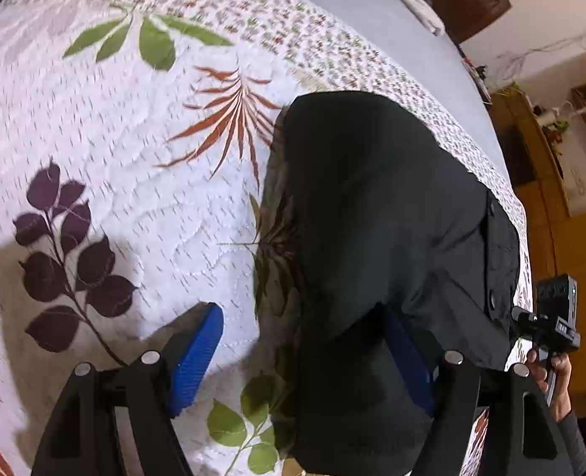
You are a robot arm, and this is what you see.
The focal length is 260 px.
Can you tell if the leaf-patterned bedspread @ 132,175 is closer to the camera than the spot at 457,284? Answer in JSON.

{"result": true}

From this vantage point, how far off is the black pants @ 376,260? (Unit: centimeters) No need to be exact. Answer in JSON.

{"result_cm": 12}

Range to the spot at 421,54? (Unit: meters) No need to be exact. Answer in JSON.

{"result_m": 0.41}

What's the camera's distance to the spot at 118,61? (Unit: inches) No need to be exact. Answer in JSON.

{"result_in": 4}

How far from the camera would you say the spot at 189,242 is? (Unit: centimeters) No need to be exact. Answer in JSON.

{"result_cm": 12}

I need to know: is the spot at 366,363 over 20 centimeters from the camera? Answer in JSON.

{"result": false}

